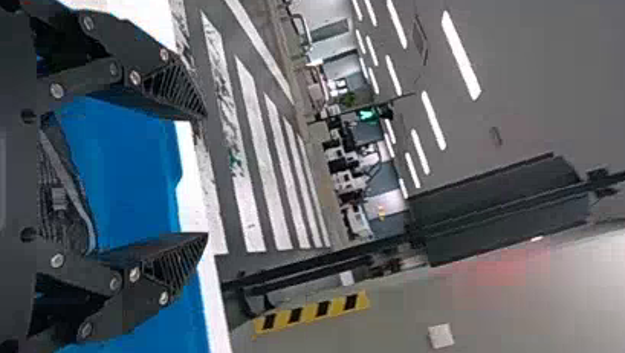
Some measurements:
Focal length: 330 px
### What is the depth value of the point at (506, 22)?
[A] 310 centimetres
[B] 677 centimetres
A

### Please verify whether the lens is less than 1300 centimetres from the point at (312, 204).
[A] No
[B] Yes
B

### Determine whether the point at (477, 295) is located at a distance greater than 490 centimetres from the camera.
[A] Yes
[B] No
B

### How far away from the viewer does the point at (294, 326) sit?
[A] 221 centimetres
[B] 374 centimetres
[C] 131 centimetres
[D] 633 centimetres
A

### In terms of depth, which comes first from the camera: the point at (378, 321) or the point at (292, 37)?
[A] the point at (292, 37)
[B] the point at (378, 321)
B

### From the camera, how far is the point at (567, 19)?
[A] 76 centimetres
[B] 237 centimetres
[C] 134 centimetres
B

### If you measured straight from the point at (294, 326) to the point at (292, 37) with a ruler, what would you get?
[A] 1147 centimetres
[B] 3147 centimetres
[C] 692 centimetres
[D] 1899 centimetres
C

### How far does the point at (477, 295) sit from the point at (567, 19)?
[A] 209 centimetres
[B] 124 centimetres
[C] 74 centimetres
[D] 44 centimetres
A

